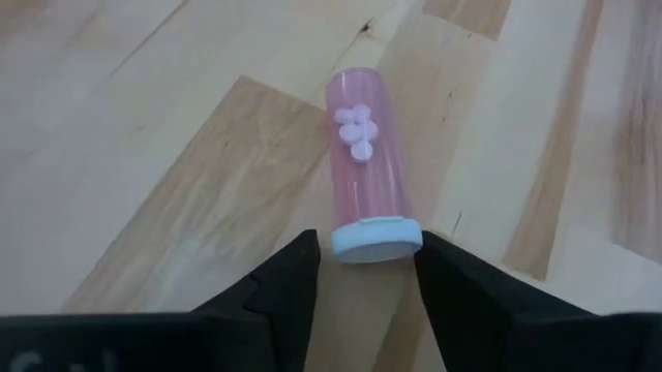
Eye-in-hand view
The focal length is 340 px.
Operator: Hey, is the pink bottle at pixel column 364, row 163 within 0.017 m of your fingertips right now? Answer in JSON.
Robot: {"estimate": false}
